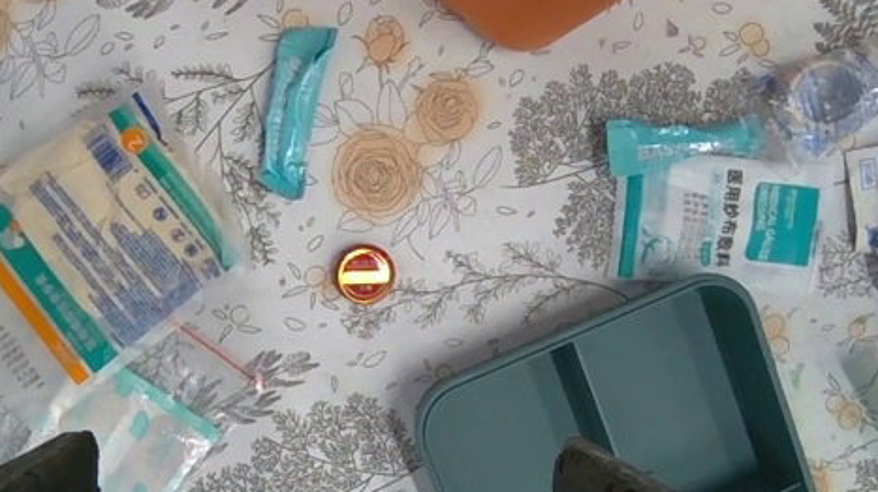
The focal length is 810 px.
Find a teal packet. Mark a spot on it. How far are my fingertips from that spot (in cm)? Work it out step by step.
Where the fingertips would meet: pixel (319, 450), depth ≈ 14.9 cm
Teal packet: pixel (307, 44), depth ≈ 33.5 cm
Ahead = object depth − fingertip depth = 33.5 − 14.9 = 18.6 cm
Right of the fingertips ≈ -0.8 cm
Down from the fingertips ≈ -14.5 cm
Total distance = √(ahead² + right² + down²) = √(18.6² + (-0.8)² + (-14.5)²) = 23.6 cm
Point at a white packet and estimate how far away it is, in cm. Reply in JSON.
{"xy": [717, 216], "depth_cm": 36.3}
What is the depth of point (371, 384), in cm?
36.2
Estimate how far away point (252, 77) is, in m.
0.341
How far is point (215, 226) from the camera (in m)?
0.333
